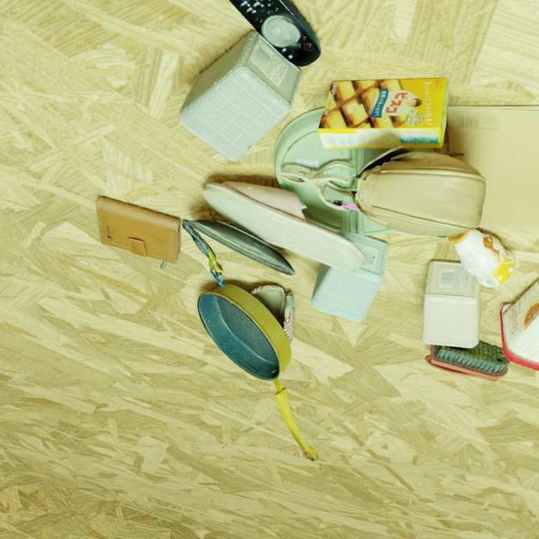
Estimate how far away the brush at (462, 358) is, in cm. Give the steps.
Edge pixels: (430, 348), (508, 366)
Actual size across the view ≈ 14.1 cm
Size in the image = sqrt((508 - 430)^2 + (366 - 348)^2) = 80 px
Focal length ≈ 690 px
Distance = focal length * actual size / size in the image = 690 * 14.1 / 80 = 121.6 cm
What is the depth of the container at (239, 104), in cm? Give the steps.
Edge pixels: (199, 138), (282, 55)
Actual size across the view ≈ 13.7 cm
Size in the image = sqrt((282 - 199)^2 + (138 - 55)^2) = 117 px
Distance = focal length * actual size / size in the image = 690 * 13.7 / 117 = 80.8 cm
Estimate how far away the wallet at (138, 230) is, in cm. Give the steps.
Edge pixels: (98, 218), (180, 242)
Actual size across the view ≈ 13.8 cm
Size in the image = sqrt((180 - 98)^2 + (242 - 218)^2) = 85 px
Distance = focal length * actual size / size in the image = 690 * 13.8 / 85 = 112.0 cm
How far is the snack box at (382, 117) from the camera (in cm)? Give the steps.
Edge pixels: (321, 115), (447, 116)
Actual size across the view ≈ 14.4 cm
Size in the image = sqrt((447 - 321)^2 + (116 - 115)^2) = 126 px
Distance = focal length * actual size / size in the image = 690 * 14.4 / 126 = 78.9 cm
